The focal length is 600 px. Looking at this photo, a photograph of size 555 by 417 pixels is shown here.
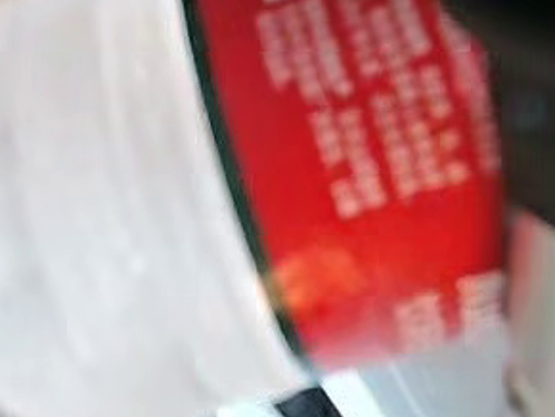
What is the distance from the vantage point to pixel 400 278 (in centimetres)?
7.9

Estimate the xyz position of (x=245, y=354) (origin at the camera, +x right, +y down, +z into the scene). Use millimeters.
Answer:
(-4, 20, 86)

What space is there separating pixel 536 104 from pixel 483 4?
12 mm

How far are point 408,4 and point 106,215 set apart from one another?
4.8 centimetres

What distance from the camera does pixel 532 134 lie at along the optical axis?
6.3cm

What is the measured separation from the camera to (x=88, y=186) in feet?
0.27

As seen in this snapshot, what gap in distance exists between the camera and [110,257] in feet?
0.27

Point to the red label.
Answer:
[347, 134]

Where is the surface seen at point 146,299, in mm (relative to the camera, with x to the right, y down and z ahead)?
(-17, 12, 84)

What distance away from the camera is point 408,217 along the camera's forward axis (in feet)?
0.25

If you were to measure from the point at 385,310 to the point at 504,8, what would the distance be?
0.04 meters

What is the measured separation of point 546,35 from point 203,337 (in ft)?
0.19

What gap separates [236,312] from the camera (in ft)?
0.27

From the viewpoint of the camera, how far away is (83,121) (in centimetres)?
8.3

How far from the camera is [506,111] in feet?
0.21
